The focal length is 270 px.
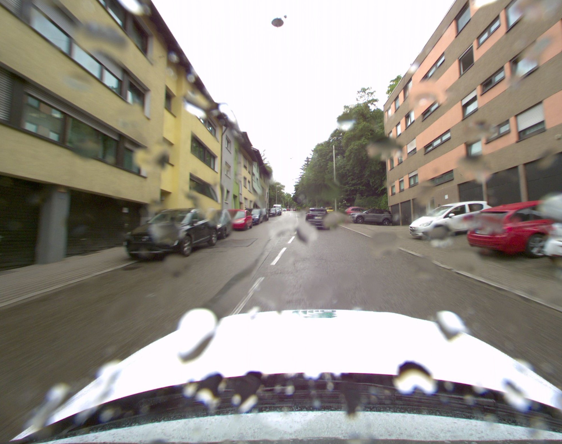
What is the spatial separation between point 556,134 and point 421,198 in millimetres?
11694

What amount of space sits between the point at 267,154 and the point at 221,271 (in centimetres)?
7498

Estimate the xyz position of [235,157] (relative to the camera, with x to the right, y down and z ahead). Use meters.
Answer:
(-5.16, -7.47, 32.54)

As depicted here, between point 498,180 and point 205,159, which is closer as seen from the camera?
point 498,180

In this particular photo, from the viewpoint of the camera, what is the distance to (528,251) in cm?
672

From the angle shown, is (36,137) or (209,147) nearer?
(36,137)

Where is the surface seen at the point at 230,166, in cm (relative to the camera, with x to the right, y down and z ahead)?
(-512, -583, 2945)

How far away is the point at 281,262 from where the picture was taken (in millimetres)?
7815

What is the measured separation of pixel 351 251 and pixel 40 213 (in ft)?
31.3

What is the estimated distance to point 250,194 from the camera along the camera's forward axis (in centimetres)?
4268

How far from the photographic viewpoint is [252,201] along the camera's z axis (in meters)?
43.0

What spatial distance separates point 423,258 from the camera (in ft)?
26.8

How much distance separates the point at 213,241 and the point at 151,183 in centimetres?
438

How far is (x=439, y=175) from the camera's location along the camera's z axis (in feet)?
60.0

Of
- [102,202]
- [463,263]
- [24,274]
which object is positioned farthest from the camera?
[102,202]

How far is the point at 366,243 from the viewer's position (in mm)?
11548

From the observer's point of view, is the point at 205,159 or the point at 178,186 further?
the point at 205,159

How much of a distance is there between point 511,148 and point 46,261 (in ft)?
60.1

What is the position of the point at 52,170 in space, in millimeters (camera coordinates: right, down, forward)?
(-6410, -1457, 8453)

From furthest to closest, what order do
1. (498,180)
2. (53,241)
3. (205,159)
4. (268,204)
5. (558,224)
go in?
(268,204)
(205,159)
(498,180)
(53,241)
(558,224)

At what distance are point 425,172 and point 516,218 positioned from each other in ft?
48.4

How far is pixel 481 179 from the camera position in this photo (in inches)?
548

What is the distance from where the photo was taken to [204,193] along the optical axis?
2169 centimetres
